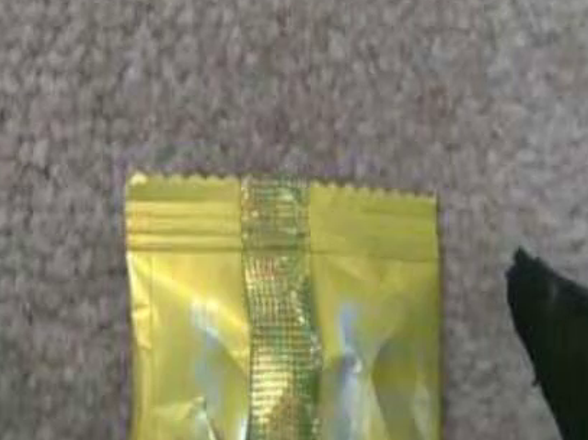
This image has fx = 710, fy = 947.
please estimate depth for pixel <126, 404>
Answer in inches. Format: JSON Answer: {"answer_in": 5.0}
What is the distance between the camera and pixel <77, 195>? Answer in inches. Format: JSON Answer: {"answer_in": 4.9}
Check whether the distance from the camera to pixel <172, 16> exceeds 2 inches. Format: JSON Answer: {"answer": true}
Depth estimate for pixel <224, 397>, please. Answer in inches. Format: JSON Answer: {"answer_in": 4.8}
